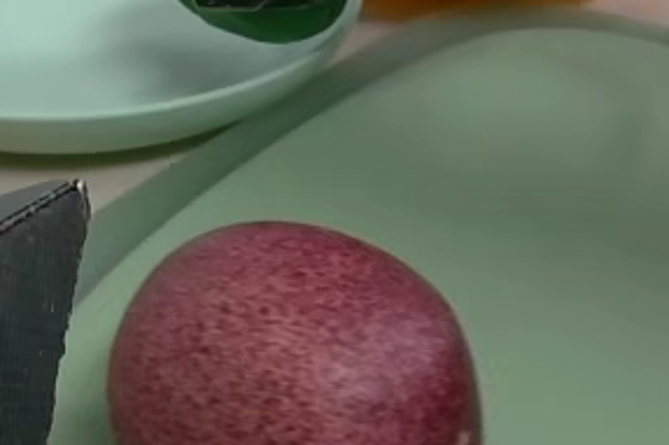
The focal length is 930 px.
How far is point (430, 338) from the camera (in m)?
0.15
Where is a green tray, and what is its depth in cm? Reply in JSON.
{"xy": [534, 154], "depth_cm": 28.0}
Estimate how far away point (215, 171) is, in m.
0.27
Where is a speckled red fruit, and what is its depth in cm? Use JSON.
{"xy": [297, 404], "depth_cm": 13.4}
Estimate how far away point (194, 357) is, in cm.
14.2
